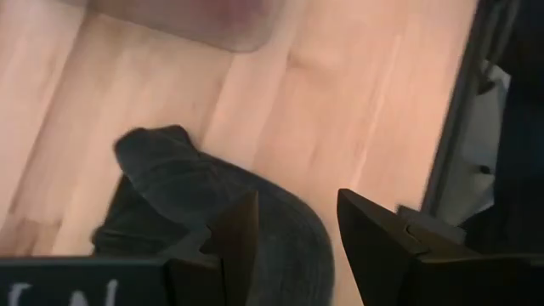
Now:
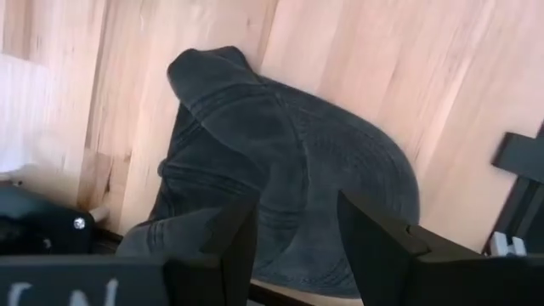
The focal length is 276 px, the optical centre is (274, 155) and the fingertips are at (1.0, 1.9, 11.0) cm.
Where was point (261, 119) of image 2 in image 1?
[198, 191]
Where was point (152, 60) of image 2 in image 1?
[97, 136]
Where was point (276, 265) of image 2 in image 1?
out of view
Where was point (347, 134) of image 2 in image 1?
[275, 207]
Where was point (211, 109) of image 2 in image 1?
[152, 181]
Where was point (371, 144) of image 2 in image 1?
[295, 215]
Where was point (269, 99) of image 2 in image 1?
[207, 174]
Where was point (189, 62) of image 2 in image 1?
[136, 139]
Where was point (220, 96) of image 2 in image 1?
[161, 170]
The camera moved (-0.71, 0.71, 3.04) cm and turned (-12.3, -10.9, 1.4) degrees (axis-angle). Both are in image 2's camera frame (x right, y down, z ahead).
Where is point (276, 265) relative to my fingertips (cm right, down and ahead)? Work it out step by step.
Same point in image 1: out of view, so can't triangulate
Estimated depth ~ 19.2 cm
Right of the camera = (x - centre x) * depth / focal length = (276 - 274) * 19.2 / 276 = 0.1 cm
Down from the camera = (y - centre y) * depth / focal length = (265 - 155) * 19.2 / 276 = 7.7 cm
Offset = (right, down, depth) - fingertips = (0.1, 7.7, 19.2) - (1.0, 1.9, 11.0) = (-0.9, 5.8, 8.2) cm
If I closed now, would that point be between the fingertips? no
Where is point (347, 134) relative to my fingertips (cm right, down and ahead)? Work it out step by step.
Same point in image 1: (275, 207)
Lens distortion: small
Corrected for the turn = (275, 207) rotated by (12.3, 10.9, -1.4) degrees = (328, 147)
Parallax in x = 328 - 347 = -19 px
Pixels from centre = 328 - 274 = 54 px
Depth = (focal length * move right - pixels from centre * move ahead) / parallax = (276 * (-0.71) - 54 * 3.04) / (-19) = (-195.96 - 164.16) / (-19) = -360.12 / (-19) = 19.0 cm
Right of the camera = (x - centre x) * depth / focal length = (347 - 274) * 19.0 / 276 = 5.0 cm
Down from the camera = (y - centre y) * depth / focal length = (134 - 155) * 19.0 / 276 = -1.4 cm
Offset = (right, down, depth) - fingertips = (5.0, -1.4, 19.0) - (1.0, 1.9, 11.0) = (4.0, -3.3, 8.0) cm
If I closed now, would that point be between the fingertips? no
